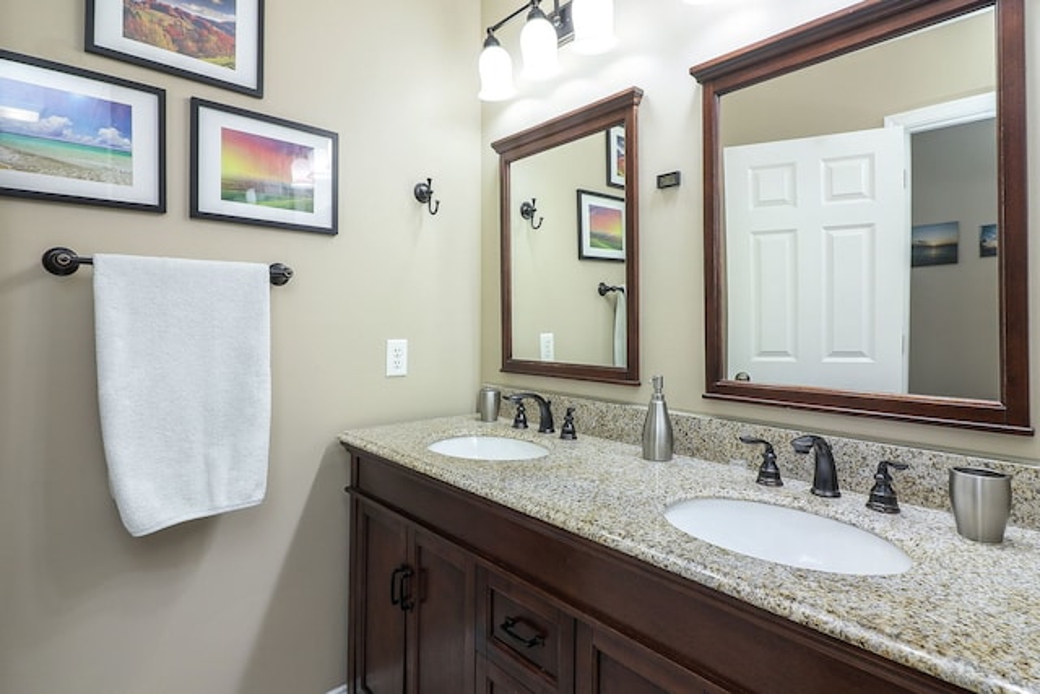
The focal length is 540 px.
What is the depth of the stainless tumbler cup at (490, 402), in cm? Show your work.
Opposite edges: (489, 386), (489, 422)
Real span ≈ 12.2 cm
Apparent span = 422 - 386 = 36 px
Distance = focal length · real span / apparent span = 540 · 12.2 / 36 = 183.0 cm
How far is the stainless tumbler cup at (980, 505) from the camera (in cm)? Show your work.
Opposite edges: (980, 468), (980, 543)
Real span ≈ 11.6 cm
Apparent span = 543 - 468 = 75 px
Distance = focal length · real span / apparent span = 540 · 11.6 / 75 = 83.5 cm
